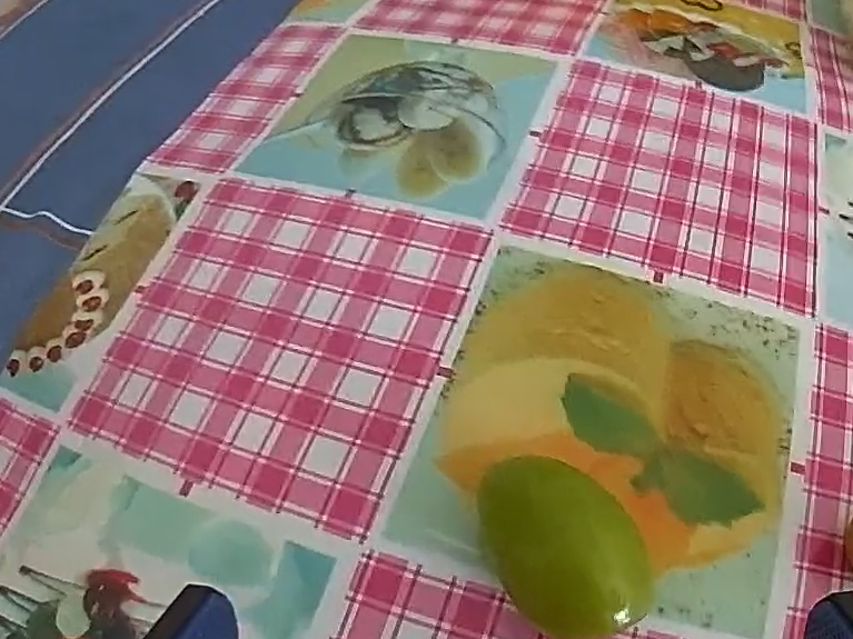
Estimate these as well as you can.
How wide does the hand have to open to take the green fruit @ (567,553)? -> 4 cm.
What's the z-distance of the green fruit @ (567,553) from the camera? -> 16 cm.
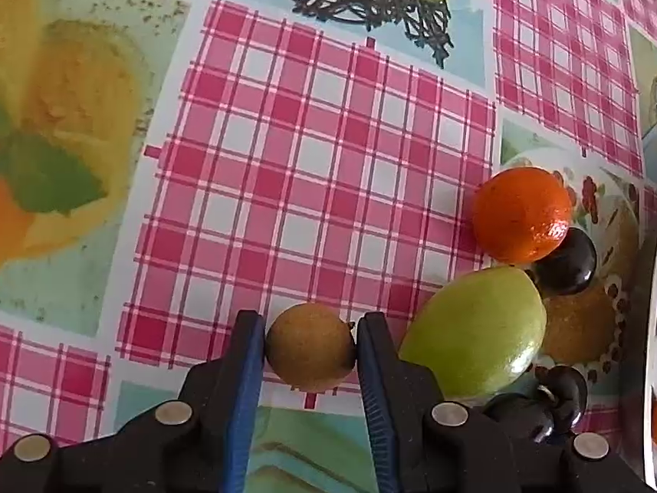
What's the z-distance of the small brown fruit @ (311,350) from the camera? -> 12 cm.
